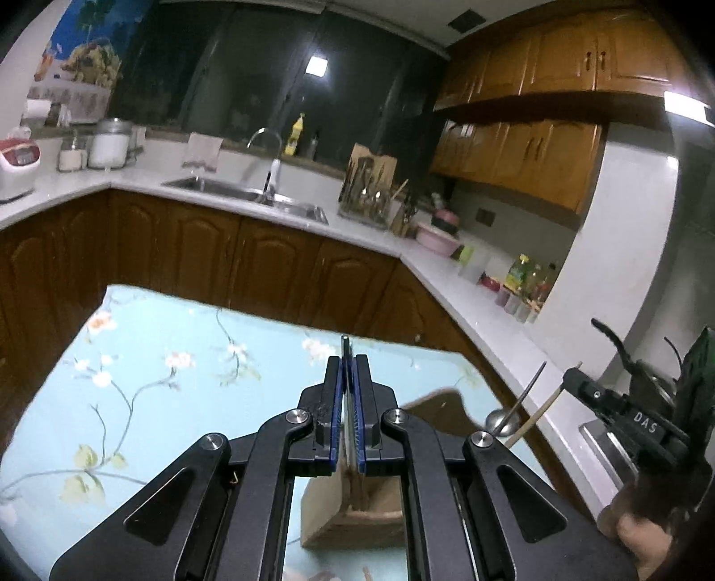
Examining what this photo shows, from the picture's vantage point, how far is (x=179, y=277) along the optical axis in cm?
111.5

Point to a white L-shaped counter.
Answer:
(446, 277)

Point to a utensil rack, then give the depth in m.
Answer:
[368, 197], 1.441 m

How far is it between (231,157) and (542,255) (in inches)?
68.35

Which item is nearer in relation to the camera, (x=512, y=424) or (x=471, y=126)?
(x=512, y=424)

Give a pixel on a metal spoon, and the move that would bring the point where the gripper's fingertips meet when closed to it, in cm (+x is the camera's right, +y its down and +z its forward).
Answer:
[505,420], offset (14.3, 7.7, 6.4)

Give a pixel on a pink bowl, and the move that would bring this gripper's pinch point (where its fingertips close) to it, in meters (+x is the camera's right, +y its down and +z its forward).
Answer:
(437, 242), offset (0.539, -0.331, 1.380)

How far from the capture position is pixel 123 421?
211 mm

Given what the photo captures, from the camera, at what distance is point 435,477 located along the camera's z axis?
5.4 centimetres

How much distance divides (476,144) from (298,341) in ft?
4.570

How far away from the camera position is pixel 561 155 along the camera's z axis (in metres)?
0.673

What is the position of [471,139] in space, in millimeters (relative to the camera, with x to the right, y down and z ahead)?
(714, -861, 1252)

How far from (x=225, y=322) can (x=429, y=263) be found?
1005mm

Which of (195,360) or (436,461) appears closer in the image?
(436,461)

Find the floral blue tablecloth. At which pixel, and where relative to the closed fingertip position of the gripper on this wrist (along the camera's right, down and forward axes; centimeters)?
(156, 357), offset (-26.3, 5.5, 18.5)

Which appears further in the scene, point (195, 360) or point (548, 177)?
point (548, 177)

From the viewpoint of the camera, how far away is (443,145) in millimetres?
1527

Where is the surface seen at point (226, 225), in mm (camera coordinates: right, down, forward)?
(-489, -285, 1054)

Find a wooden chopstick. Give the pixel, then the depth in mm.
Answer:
(540, 411), 171 mm

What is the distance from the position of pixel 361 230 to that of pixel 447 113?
1.007 m

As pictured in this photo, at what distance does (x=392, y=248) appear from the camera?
1.258 meters

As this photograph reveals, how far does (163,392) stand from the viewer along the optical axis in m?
0.275

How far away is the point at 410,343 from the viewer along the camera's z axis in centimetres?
98.6
